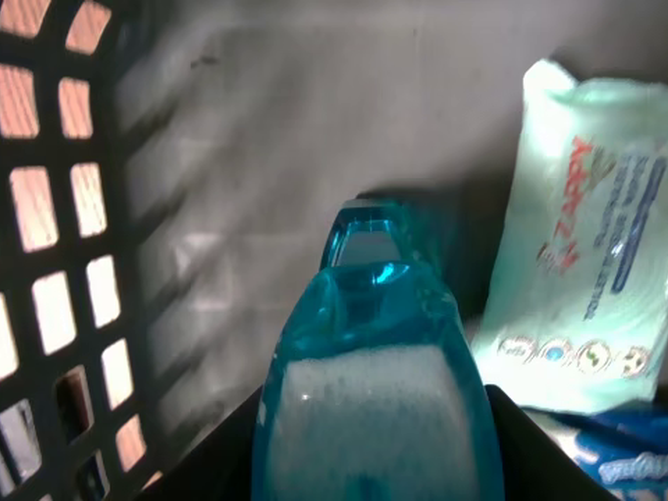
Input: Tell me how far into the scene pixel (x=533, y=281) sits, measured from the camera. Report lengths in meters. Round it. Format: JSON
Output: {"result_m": 0.16}
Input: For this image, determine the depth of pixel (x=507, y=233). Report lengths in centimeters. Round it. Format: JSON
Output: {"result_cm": 16}
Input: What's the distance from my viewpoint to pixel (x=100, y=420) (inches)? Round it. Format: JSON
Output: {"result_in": 7}
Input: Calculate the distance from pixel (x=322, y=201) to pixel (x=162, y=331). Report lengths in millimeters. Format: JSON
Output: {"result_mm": 92}
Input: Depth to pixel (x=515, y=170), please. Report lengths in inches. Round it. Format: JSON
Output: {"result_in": 6}
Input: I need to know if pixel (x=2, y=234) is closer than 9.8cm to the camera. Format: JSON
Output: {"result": false}
